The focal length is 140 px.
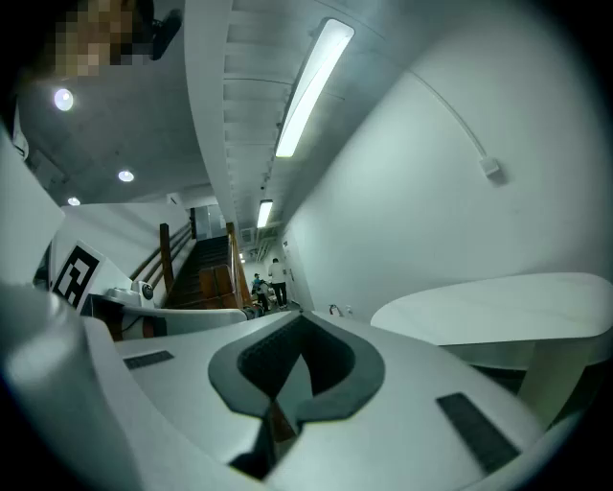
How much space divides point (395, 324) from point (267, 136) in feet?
6.26

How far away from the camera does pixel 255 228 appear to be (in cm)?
351.0

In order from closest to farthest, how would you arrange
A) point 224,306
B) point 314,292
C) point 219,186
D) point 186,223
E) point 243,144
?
point 224,306 < point 243,144 < point 219,186 < point 314,292 < point 186,223

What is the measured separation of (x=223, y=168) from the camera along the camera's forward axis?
1289 millimetres

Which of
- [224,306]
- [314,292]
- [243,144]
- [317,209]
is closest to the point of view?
[224,306]

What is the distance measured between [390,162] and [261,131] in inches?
49.88

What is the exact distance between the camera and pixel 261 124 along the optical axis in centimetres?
115.2

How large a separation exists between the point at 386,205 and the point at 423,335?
3.063 ft

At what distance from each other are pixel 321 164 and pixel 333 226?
81.0cm

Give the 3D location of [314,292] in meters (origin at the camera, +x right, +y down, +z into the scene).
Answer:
(0.130, 0.962, 2.685)

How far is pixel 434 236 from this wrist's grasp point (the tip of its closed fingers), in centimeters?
105.6

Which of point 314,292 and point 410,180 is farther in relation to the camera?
point 314,292

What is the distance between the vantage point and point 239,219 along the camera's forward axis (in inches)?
120.23

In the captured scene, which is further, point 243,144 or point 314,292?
point 314,292

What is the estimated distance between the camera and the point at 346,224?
1.55 m

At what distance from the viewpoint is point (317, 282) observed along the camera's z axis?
2.47 m

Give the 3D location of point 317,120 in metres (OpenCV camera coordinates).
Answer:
(0.105, -1.334, 1.297)

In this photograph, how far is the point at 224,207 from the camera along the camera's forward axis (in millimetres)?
2047

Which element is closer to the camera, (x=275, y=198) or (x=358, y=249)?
(x=358, y=249)

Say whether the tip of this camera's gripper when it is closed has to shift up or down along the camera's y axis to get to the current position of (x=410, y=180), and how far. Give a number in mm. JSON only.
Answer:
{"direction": "up", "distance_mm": 478}

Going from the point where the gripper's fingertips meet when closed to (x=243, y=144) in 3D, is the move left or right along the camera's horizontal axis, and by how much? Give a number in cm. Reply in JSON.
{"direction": "left", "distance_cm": 68.6}

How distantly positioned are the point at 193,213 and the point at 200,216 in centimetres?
157.7

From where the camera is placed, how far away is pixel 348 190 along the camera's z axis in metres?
1.40

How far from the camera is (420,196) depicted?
78.7 cm

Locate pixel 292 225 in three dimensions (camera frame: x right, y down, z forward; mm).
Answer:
(-323, -360, 3027)

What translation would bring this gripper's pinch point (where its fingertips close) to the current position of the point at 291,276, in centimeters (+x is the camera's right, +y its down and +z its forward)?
(-43.1, 86.0, 371.7)

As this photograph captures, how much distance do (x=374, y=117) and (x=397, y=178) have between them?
0.56 meters
